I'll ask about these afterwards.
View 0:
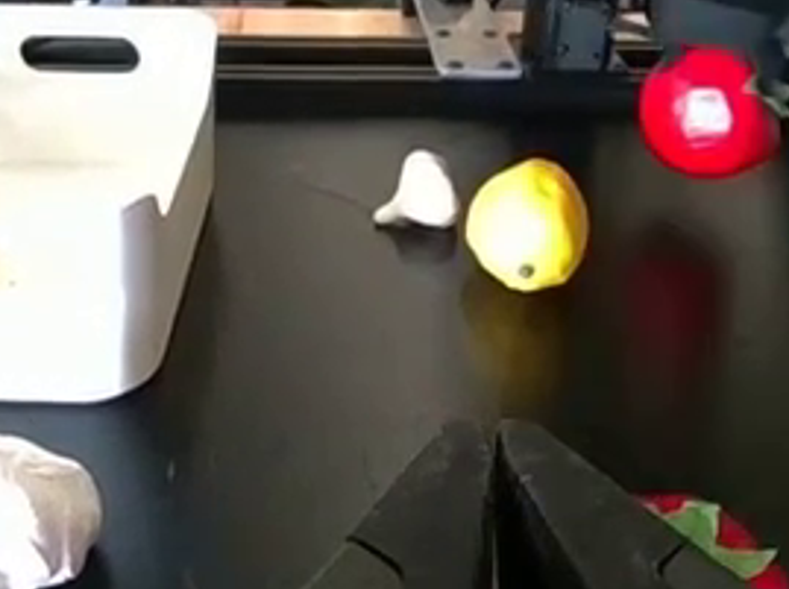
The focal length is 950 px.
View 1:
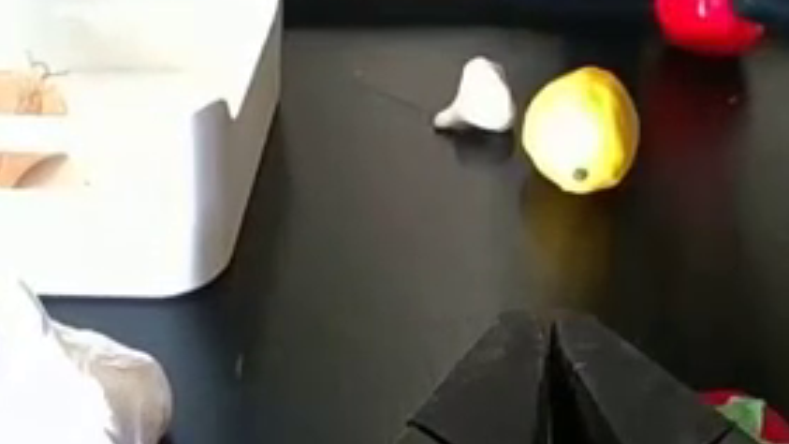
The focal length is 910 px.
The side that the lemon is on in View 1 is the right.
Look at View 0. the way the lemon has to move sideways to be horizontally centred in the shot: left.
